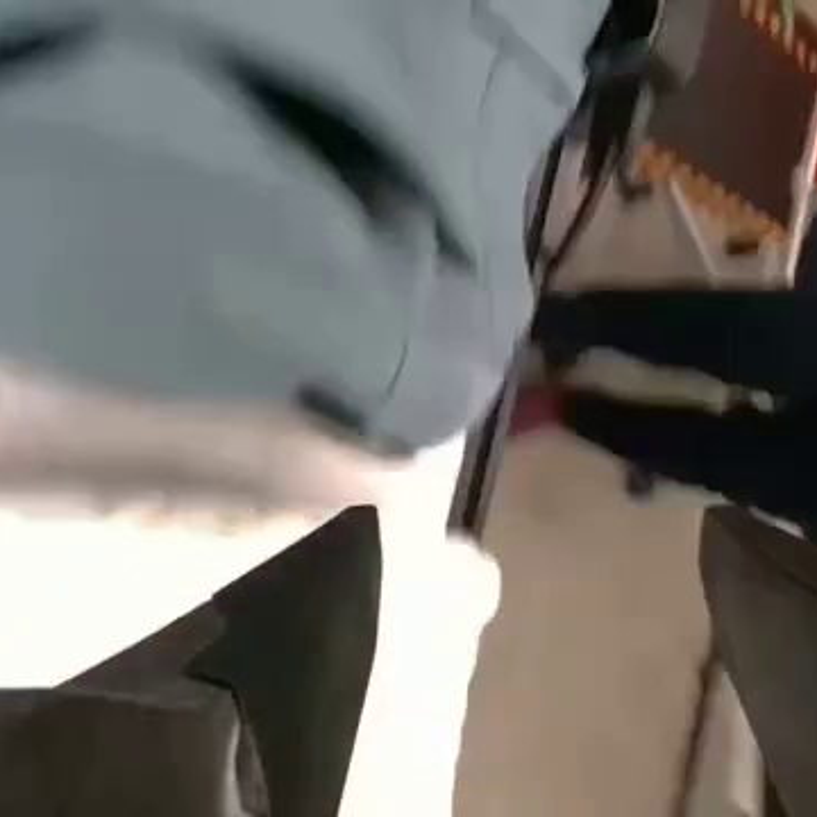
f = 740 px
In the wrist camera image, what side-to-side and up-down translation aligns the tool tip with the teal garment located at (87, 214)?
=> Left: 4.2 inches and up: 1.6 inches.
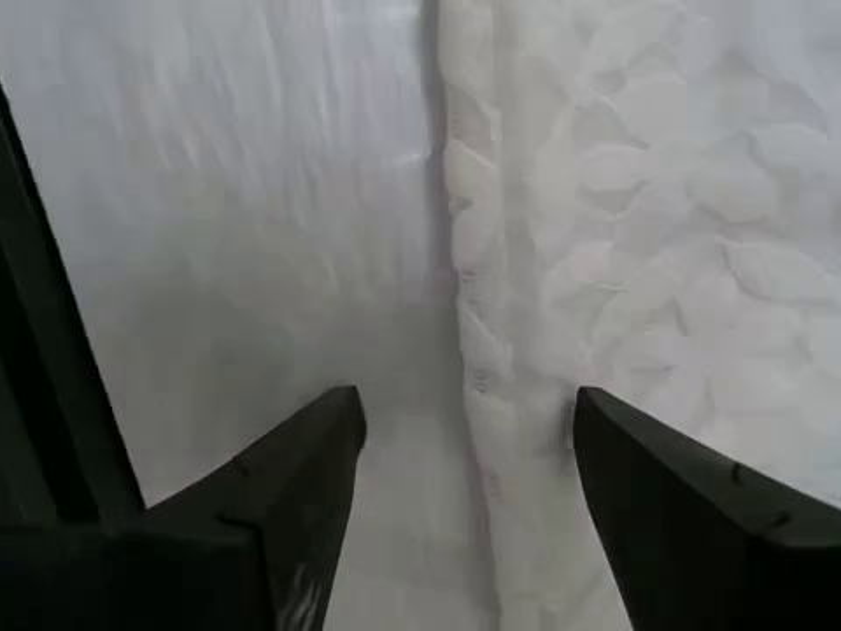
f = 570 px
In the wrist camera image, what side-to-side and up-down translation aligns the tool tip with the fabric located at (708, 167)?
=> Right: 1.8 inches and up: 1.8 inches.
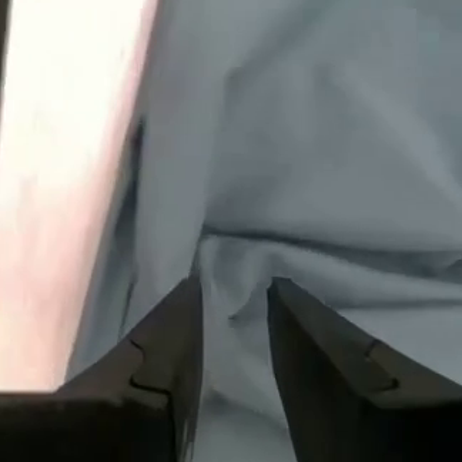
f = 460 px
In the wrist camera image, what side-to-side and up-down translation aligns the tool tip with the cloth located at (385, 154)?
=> Right: 3.1 inches and up: 0.4 inches.
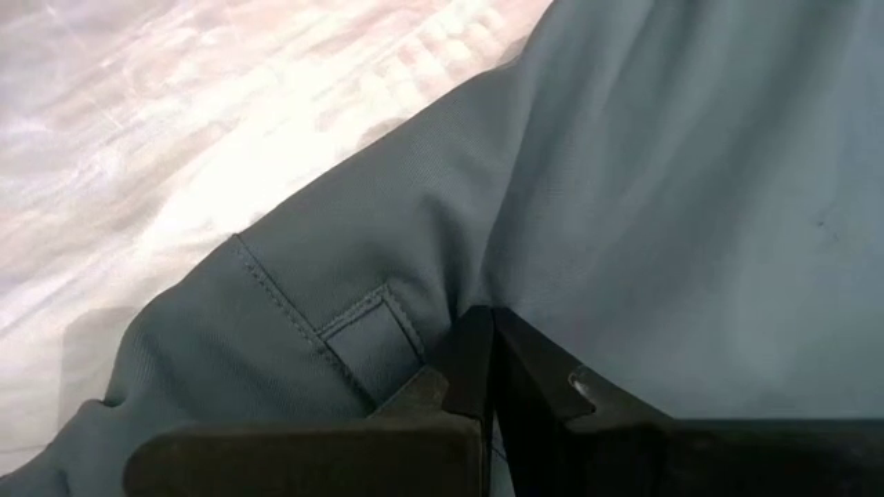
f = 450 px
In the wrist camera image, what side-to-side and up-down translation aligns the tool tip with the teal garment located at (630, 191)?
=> Right: 1.6 inches and up: 1.2 inches.
